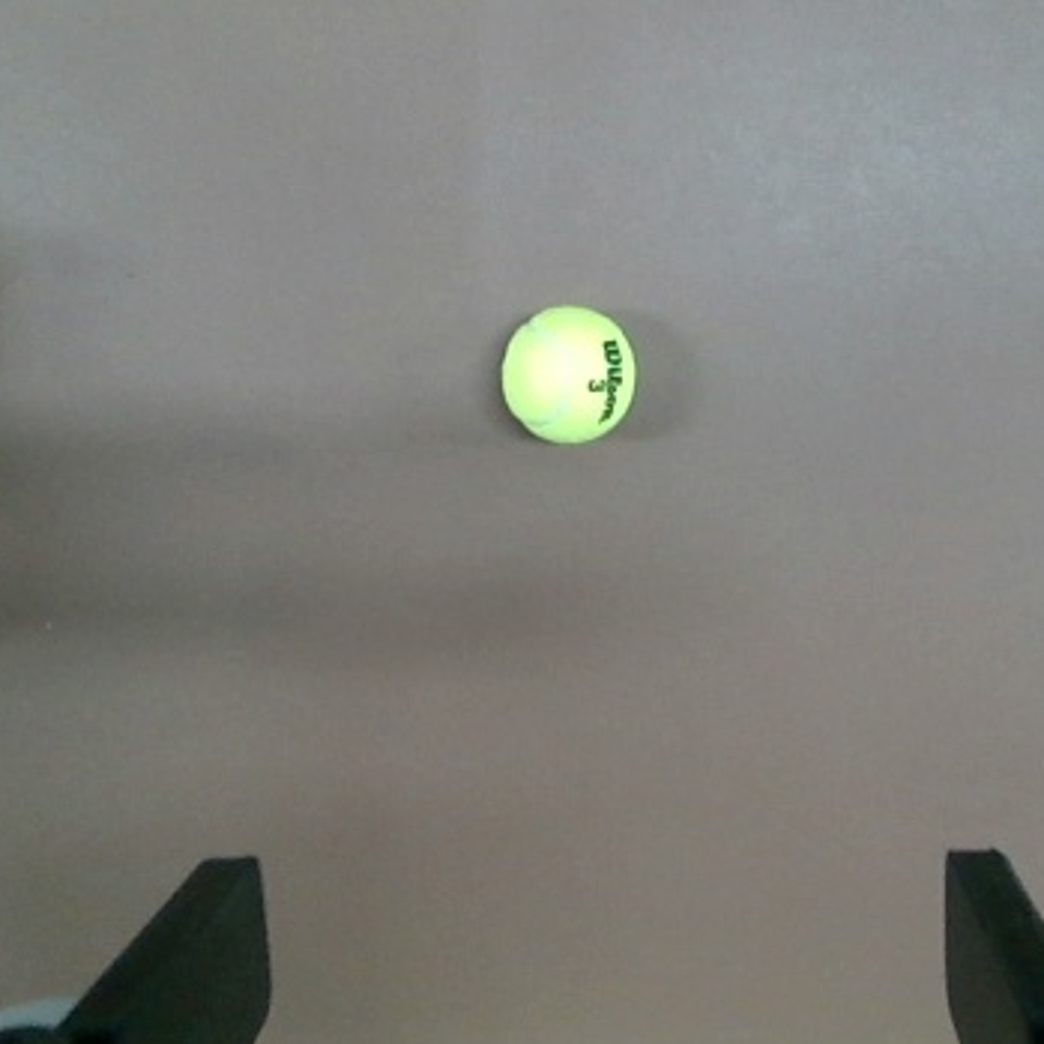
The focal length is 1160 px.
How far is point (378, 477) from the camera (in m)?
0.627
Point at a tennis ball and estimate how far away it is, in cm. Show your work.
Location: (566, 360)
Edges: (569, 306), (569, 441)
Span in pixels = 441 - 306 = 135 px
Real span ≈ 6.6 cm
Distance = focal length * real span / span in pixels = 1160 * 6.6 / 135 = 56.7 cm
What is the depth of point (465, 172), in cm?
60.3
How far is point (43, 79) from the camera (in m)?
0.592
